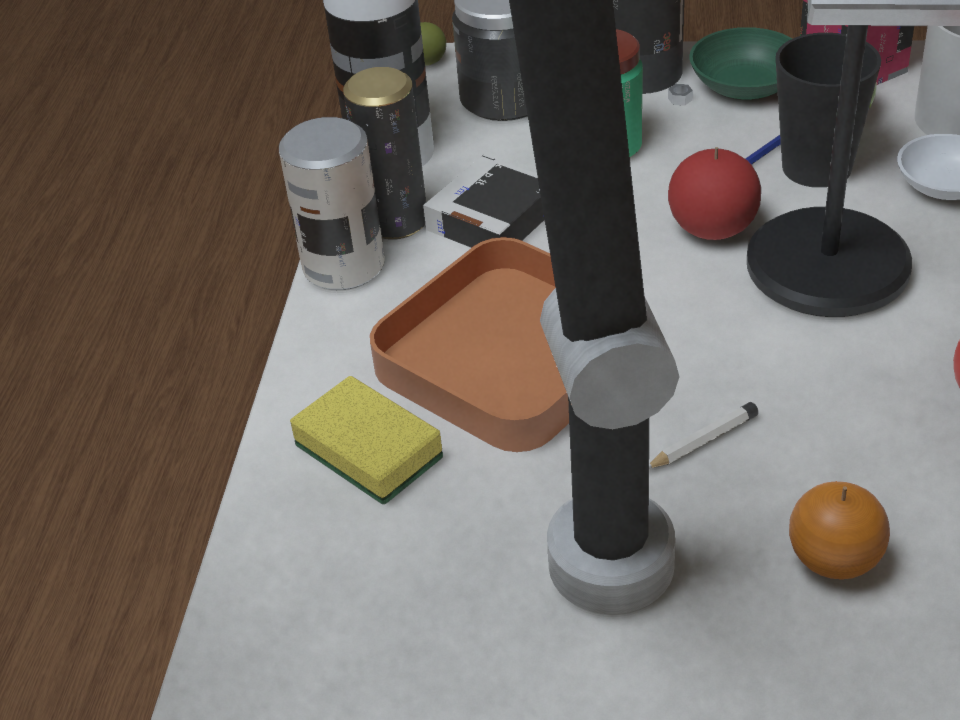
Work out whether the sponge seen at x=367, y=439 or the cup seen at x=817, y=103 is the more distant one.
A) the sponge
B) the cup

B

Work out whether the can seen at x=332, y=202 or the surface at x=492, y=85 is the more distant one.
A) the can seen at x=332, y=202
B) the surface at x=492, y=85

B

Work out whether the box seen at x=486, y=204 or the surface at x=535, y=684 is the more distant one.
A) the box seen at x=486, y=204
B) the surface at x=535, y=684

A

